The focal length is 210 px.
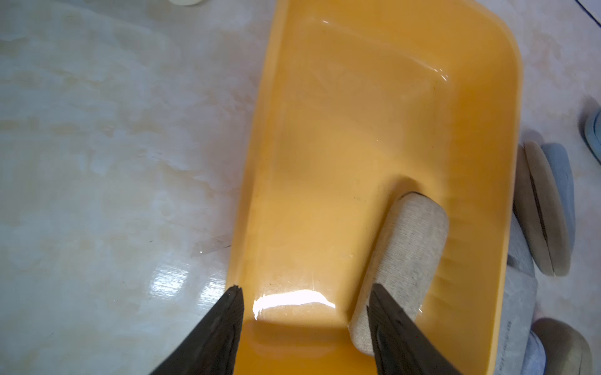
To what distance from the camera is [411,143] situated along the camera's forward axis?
24.5 centimetres

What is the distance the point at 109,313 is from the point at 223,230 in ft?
0.341

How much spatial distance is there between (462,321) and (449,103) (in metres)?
0.227

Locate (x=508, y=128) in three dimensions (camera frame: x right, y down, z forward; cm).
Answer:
(20.4, -4.8, 20.7)

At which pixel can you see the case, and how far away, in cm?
(406, 247), 20.2 cm

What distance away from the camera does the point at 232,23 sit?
0.193 m

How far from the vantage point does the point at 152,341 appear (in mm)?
176

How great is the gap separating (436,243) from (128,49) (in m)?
0.320

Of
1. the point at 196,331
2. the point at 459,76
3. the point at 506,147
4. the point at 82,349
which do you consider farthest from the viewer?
the point at 459,76

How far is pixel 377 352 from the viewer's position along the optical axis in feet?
0.281

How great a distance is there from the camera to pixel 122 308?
170 mm

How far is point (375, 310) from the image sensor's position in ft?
0.288

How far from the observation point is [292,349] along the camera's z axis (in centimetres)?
19.7

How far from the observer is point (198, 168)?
18.5 centimetres

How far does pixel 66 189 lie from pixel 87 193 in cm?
1.3

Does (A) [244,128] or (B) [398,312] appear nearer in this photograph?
(B) [398,312]

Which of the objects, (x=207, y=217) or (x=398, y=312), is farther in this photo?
(x=207, y=217)

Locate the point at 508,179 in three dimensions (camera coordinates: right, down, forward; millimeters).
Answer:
(200, -2, 202)
